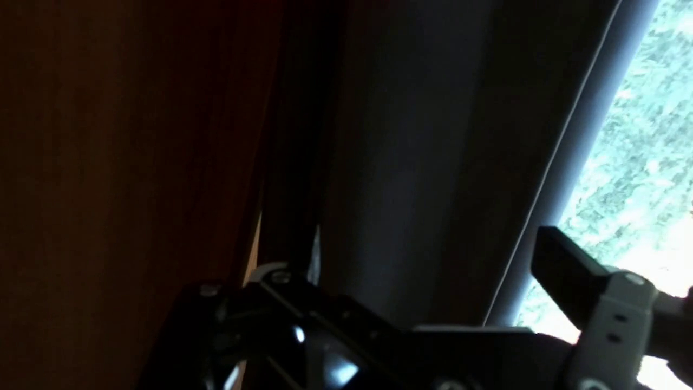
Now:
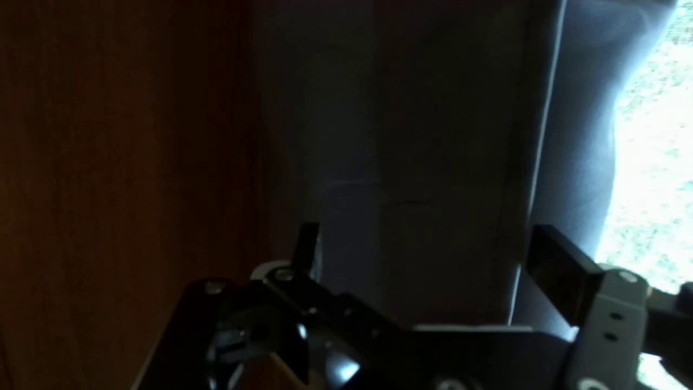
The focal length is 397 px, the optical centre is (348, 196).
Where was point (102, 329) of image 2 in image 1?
[29, 130]
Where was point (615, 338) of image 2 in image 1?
on the gripper
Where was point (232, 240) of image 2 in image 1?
[203, 42]
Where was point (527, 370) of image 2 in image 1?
on the gripper
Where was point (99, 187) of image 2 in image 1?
out of view
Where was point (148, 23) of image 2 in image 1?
out of view
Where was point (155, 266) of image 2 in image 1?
[107, 54]
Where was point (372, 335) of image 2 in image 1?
on the gripper
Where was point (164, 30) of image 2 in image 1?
out of view
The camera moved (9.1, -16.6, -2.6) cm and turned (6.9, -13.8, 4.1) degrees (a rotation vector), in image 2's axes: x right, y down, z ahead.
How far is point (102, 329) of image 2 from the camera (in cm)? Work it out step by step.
Match in image 1: (29, 130)
Lens distortion: small
Without the rotation = (29, 130) rotated by (-6.9, 13.8, -4.1) degrees = (163, 201)
Shift in y = 201 - 329 = -128 px
Pixels from centre = 201 - 196 = 5 px
Depth = (focal length × move down - pixels from centre × move ahead) / shift = (397 × (-16.6) - 5 × (-2.6)) / (-128) = (-6590.2 - (-13)) / (-128) = -6577.2 / (-128) = 51.4 cm
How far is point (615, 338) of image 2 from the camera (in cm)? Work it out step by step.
Match in image 1: it moves with the camera, so can't triangulate
Depth ≈ 8.5 cm
